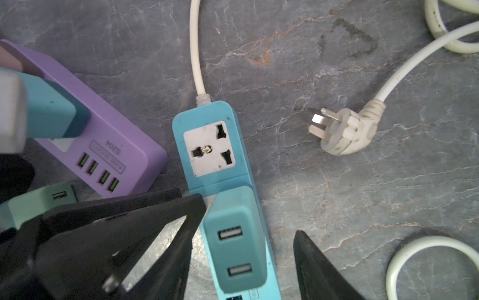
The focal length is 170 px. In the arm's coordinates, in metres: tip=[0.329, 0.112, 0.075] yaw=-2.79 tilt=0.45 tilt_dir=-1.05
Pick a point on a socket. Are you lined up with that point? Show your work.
Socket: at (112, 147)
Where the gripper would land: (239, 241)
Error right in the image ≈ -0.105 m
Error up in the image ≈ 0.049 m
Image right, in the arm's axes = (cos(yaw), sin(yaw)) = (cos(-2.79), sin(-2.79)) = (-0.939, -0.344)
Image up, in the arm's axes = (-sin(yaw), cos(yaw)) = (0.344, -0.939)
Move = error right * image right + error up * image up = -0.105 * (-0.939, -0.344) + 0.049 * (0.344, -0.939) = (0.115, -0.010) m
Target = tip + move = (0.329, 0.112) + (0.115, -0.010) = (0.444, 0.102) m
Length of the move = sqrt(0.115^2 + (-0.010)^2) = 0.115 m
Lined up (within 0.02 m)? 0.115 >= 0.02, so no
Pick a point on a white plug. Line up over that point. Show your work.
White plug: at (348, 133)
Where the gripper would land: (239, 241)
Error right in the image ≈ 0.074 m
Error up in the image ≈ 0.057 m
Image right, in the arm's axes = (cos(yaw), sin(yaw)) = (cos(-2.79), sin(-2.79)) = (-0.939, -0.344)
Image up, in the arm's axes = (-sin(yaw), cos(yaw)) = (0.344, -0.939)
Move = error right * image right + error up * image up = 0.074 * (-0.939, -0.344) + 0.057 * (0.344, -0.939) = (-0.050, -0.079) m
Target = tip + move = (0.329, 0.112) + (-0.050, -0.079) = (0.279, 0.033) m
Length of the move = sqrt((-0.050)^2 + (-0.079)^2) = 0.093 m
Lined up before moving (within 0.02 m)? 0.093 >= 0.02, so no
